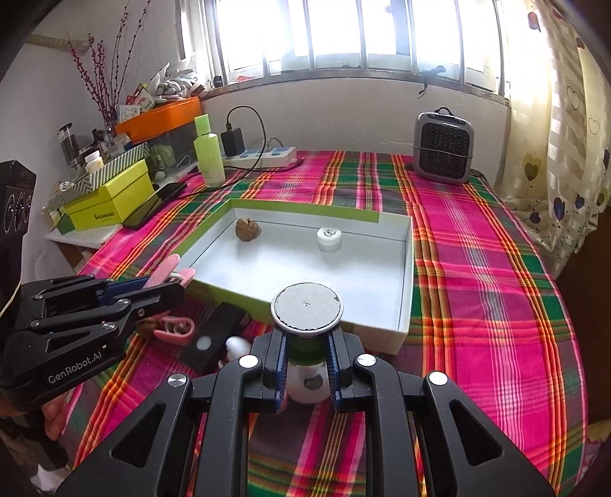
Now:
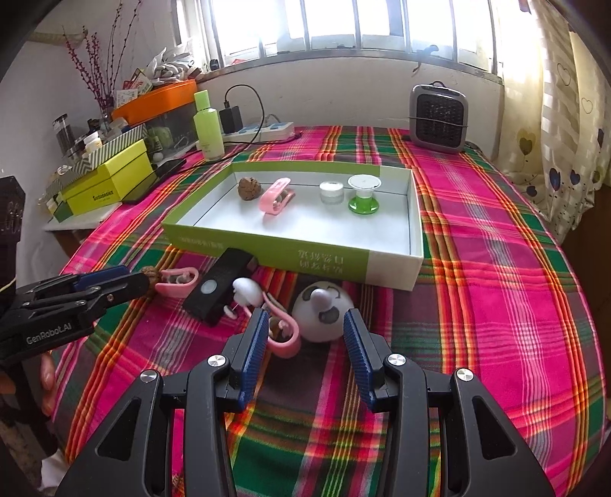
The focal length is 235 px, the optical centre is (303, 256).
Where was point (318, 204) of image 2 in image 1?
[315, 251]
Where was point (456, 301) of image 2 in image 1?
[441, 363]
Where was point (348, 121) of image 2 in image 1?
[352, 145]
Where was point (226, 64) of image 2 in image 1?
[230, 81]
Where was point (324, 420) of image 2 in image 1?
[304, 469]
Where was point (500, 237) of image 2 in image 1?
[496, 288]
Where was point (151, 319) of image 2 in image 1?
[151, 362]
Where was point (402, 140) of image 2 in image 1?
[405, 169]
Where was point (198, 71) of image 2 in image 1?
[201, 88]
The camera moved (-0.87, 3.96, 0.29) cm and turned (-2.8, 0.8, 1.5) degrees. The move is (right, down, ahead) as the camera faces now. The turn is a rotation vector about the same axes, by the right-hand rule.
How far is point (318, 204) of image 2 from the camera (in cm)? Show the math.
Match in image 1: (315, 251)
Lens distortion: small
Without the rotation = (315, 251) rotated by (2.8, -0.8, -1.5) degrees = (311, 239)
Shift in y = 239 − 204 = 35 px
Pixels from centre = 239 − 256 = -17 px
Depth = (focal length × move down − pixels from centre × move ahead) ÷ shift = (235 × 3.96 − (-17) × 0.29) ÷ 35 = (930.6 − (-4.93)) ÷ 35 = 935.53 ÷ 35 = 26.7 cm
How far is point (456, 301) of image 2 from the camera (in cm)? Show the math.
Match in image 1: (441, 363)
Lens distortion: too large to triangulate
Estimated depth ≈ 15.1 cm
